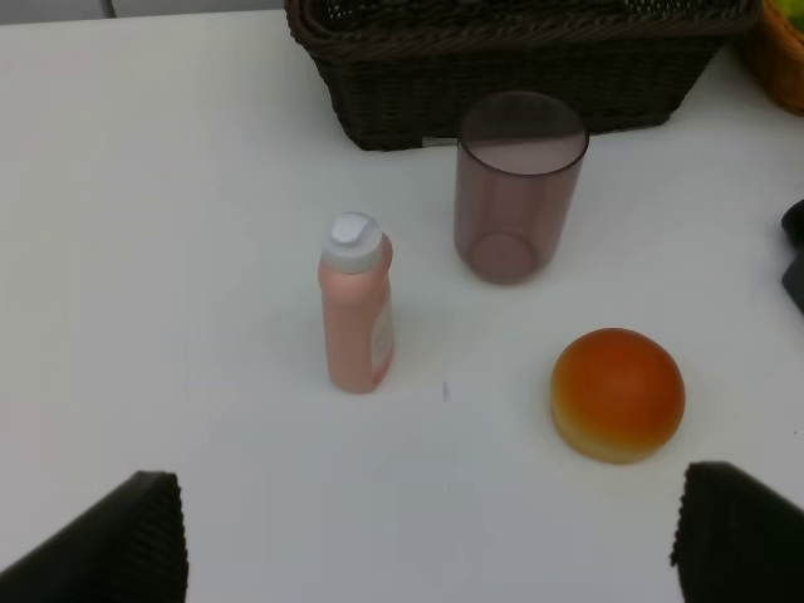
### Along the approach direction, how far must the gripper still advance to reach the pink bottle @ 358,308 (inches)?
Approximately 8.7 inches.

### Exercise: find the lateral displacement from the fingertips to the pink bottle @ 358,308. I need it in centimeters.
2.5 centimeters to the left.

